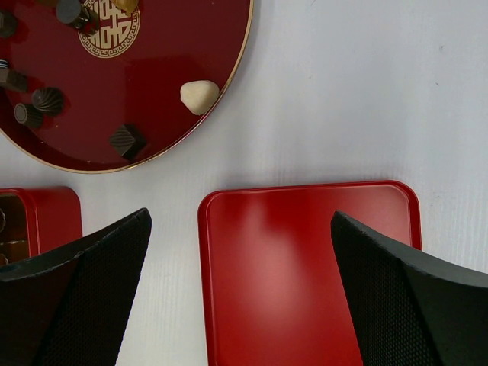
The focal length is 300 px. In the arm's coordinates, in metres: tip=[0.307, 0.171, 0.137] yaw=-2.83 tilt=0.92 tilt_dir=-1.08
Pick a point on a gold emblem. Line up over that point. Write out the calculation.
Gold emblem: at (117, 33)
Going straight down, the gripper lands at: (271, 206)
Offset right in the image ≈ -0.151 m
Offset up in the image ≈ 0.167 m
Image right, in the arm's axes = (cos(yaw), sin(yaw)) = (cos(-2.83), sin(-2.83)) = (-0.952, -0.307)
Image up, in the arm's axes = (-sin(yaw), cos(yaw)) = (0.307, -0.952)
Move = offset right × image right + offset up × image up = -0.151 × (-0.952, -0.307) + 0.167 × (0.307, -0.952) = (0.195, -0.113) m
New position = tip + move = (0.307, 0.171) + (0.195, -0.113) = (0.502, 0.058) m
Distance to move = √(0.195² + (-0.113)²) = 0.225 m
Already lined up (within 0.02 m)? 0.225 ≥ 0.02, so no
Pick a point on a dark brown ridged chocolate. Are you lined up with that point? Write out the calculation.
Dark brown ridged chocolate: at (48, 99)
Going straight down, the gripper lands at: (271, 206)
Offset right in the image ≈ -0.220 m
Offset up in the image ≈ 0.102 m
Image right, in the arm's axes = (cos(yaw), sin(yaw)) = (cos(-2.83), sin(-2.83)) = (-0.952, -0.307)
Image up, in the arm's axes = (-sin(yaw), cos(yaw)) = (0.307, -0.952)
Move = offset right × image right + offset up × image up = -0.220 × (-0.952, -0.307) + 0.102 × (0.307, -0.952) = (0.241, -0.030) m
New position = tip + move = (0.307, 0.171) + (0.241, -0.030) = (0.548, 0.141) m
Distance to move = √(0.241² + (-0.030)²) = 0.243 m
Lined up (within 0.02 m)? 0.243 ≥ 0.02, so no
